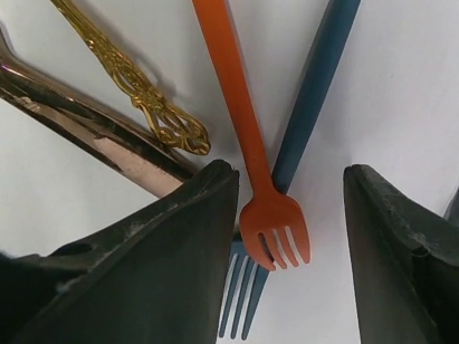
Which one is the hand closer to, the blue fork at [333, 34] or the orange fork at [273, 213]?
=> the orange fork
